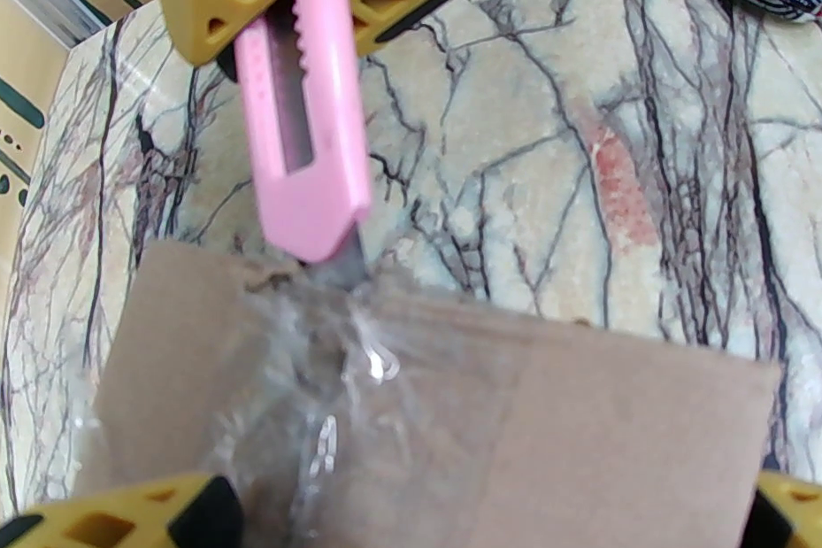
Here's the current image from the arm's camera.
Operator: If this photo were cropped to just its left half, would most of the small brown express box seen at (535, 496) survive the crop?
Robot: No
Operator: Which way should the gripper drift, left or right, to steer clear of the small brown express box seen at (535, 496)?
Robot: Left
